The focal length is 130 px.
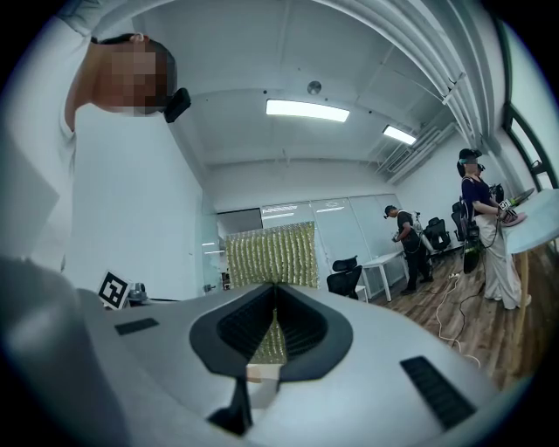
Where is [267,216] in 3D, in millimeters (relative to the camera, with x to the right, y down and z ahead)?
(-219, -38, 2682)

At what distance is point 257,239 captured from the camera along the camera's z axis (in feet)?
0.392

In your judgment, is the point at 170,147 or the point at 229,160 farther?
the point at 229,160

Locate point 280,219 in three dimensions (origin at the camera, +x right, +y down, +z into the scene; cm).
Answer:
(5.0, 1.6, 269.2)

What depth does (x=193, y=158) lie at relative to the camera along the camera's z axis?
2113mm

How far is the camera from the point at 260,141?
2490 mm

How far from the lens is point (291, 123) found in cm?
218.3

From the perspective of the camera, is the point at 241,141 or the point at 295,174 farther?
the point at 295,174

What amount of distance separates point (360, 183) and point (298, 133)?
2.274 metres

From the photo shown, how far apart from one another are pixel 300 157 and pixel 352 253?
248.6 centimetres

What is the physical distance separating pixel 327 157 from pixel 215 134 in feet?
8.769

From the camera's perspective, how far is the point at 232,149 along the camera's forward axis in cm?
253.9

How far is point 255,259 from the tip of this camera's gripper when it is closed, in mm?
23

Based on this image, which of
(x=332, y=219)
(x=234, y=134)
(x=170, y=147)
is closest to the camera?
(x=170, y=147)

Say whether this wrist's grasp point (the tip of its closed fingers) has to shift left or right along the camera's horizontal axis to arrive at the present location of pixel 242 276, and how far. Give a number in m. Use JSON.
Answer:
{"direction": "left", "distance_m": 0.027}

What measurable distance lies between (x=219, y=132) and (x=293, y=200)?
201.4cm

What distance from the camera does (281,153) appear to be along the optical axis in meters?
2.775

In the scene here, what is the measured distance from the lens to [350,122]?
2.213 m

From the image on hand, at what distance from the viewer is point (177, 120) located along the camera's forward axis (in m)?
1.376

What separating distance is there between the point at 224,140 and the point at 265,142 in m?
0.838

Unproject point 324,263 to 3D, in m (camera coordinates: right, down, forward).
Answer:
(0.901, 0.870, 2.415)

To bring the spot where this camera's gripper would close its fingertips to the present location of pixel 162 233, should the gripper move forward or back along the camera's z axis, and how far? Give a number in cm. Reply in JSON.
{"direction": "forward", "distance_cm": 78.5}

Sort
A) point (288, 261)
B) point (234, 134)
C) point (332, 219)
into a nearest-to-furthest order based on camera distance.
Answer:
1. point (288, 261)
2. point (234, 134)
3. point (332, 219)

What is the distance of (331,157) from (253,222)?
8.564 feet

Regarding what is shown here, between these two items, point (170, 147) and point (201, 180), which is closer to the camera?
point (170, 147)

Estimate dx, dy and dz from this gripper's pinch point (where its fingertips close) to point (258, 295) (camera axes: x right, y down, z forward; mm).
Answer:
(-7, 3, -19)

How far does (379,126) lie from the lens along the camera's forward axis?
2230 millimetres
